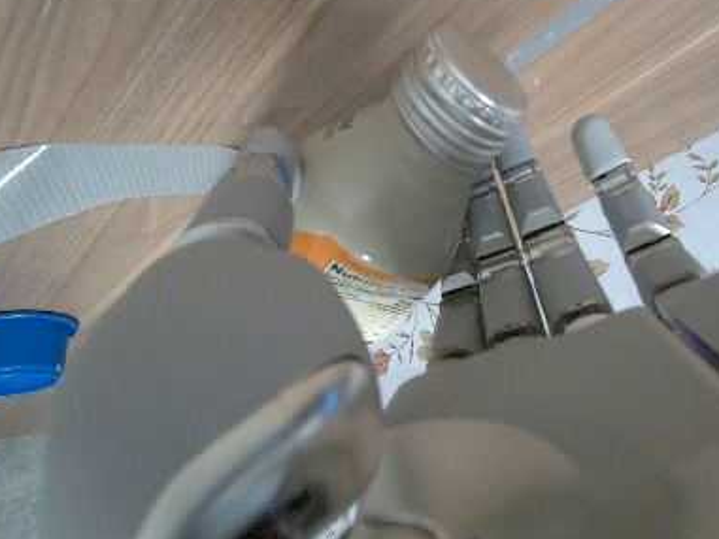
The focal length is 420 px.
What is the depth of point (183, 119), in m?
0.23
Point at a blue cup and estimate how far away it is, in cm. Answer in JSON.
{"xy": [14, 349], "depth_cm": 34.4}
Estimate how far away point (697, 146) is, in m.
0.43
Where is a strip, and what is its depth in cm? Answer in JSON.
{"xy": [4, 206], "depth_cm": 22.5}
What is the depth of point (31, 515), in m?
0.66
